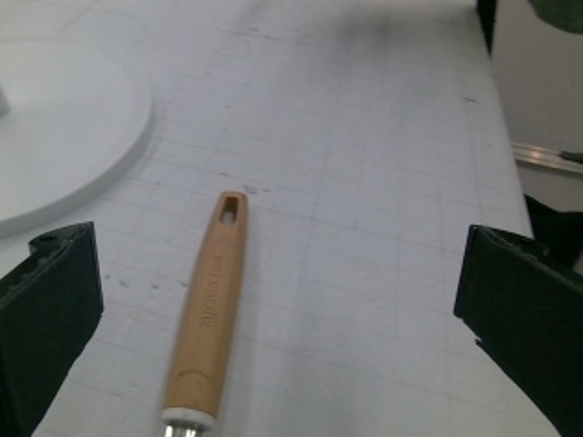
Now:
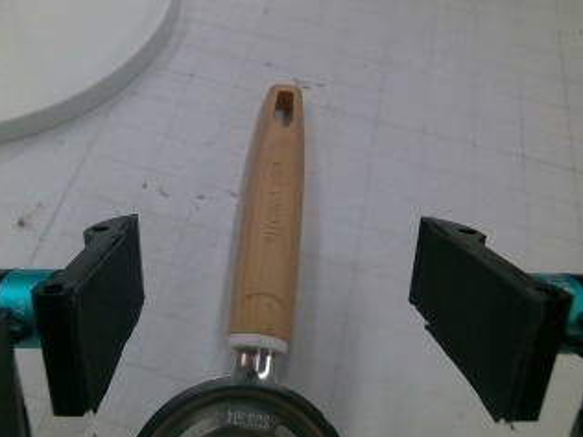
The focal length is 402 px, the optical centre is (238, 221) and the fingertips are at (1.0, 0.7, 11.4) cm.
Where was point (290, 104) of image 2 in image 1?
[236, 207]
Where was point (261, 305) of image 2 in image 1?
[191, 381]
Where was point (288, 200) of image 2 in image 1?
[224, 288]
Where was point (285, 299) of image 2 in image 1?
[212, 376]
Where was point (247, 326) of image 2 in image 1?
[177, 401]
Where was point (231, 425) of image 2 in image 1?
out of view
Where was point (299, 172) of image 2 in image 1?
[238, 264]
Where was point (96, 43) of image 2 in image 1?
[80, 158]
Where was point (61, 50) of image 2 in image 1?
[51, 164]
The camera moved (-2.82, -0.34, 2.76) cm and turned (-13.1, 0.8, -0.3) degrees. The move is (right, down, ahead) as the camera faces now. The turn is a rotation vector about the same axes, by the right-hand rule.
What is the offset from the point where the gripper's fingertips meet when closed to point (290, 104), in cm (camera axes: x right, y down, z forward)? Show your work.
Same point in image 1: (236, 207)
Lens distortion: small
Corrected for the turn = (236, 207) rotated by (13.1, -0.8, 0.3) degrees = (231, 113)
Parallax in x = 231 - 290 = -59 px
Pixels from centre = 231 - 238 = -7 px
Depth = (focal length × move right - pixels from centre × move ahead) / parallax = (402 × (-2.82) - (-7) × 2.76) / (-59) = (-1133.64 - (-19.32)) / (-59) = -1114.32 / (-59) = 18.9 cm
Right of the camera = (x - centre x) × depth / focal length = (290 - 238) × 18.9 / 402 = 2.4 cm
Down from the camera = (y - centre y) × depth / focal length = (104 - 221) × 18.9 / 402 = -5.5 cm
Offset = (right, down, depth) - fingertips = (2.4, -5.5, 18.9) - (1.0, 0.7, 11.4) = (1.4, -6.2, 7.5) cm
Is that point where the fingertips would close? no
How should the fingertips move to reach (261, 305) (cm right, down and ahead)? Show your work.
Same point in image 1: (191, 381)
Lens distortion: small
Corrected for the turn = (191, 381) rotated by (13.1, -0.8, 0.3) degrees = (188, 282)
Parallax in x = 188 - 261 = -73 px
Pixels from centre = 188 - 238 = -50 px
Depth = (focal length × move right - pixels from centre × move ahead) / parallax = (402 × (-2.82) - (-50) × 2.76) / (-73) = (-1133.64 - (-138)) / (-73) = -995.64 / (-73) = 13.6 cm
Right of the camera = (x - centre x) × depth / focal length = (261 - 238) × 13.6 / 402 = 0.8 cm
Down from the camera = (y - centre y) × depth / focal length = (305 - 221) × 13.6 / 402 = 2.8 cm
Offset = (right, down, depth) - fingertips = (0.8, 2.8, 13.6) - (1.0, 0.7, 11.4) = (-0.2, 2.1, 2.2) cm
Is that point where the fingertips would close? no
